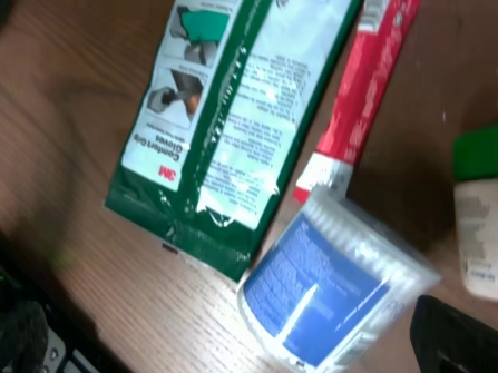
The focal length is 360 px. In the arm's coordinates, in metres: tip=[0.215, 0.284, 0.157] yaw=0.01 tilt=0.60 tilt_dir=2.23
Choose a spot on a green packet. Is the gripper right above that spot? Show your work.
Green packet: pixel (250, 50)
Where the gripper would land: (295, 276)
Error right in the picture ~ -0.042 m
Error up in the picture ~ 0.143 m
Picture right, in the arm's axes = (cos(yaw), sin(yaw)) = (cos(0.01), sin(0.01)) = (1.000, 0.010)
Picture up, in the arm's axes = (-sin(yaw), cos(yaw)) = (-0.010, 1.000)
Move = error right * picture right + error up * picture up = -0.042 * (1.000, 0.010) + 0.143 * (-0.010, 1.000) = (-0.043, 0.143) m
New position = tip + move = (0.215, 0.284) + (-0.043, 0.143) = (0.172, 0.427) m
Distance to move = sqrt((-0.043)**2 + 0.143**2) = 0.149 m
Lined up (within 0.02 m)? 0.149 >= 0.02, so no
